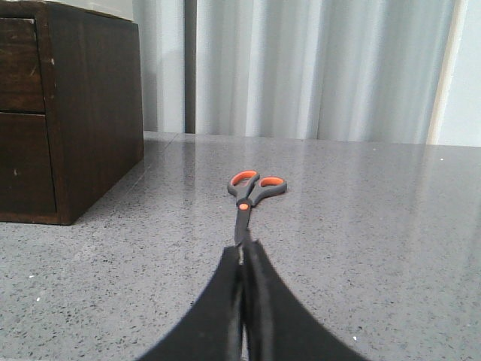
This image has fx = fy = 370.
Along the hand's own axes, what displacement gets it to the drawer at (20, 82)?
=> left 19.6 centimeters, then up 2.9 centimeters, then forward 23.6 centimeters
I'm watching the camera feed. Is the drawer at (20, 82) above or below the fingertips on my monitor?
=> above
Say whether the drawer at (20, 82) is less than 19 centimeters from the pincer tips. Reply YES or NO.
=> NO
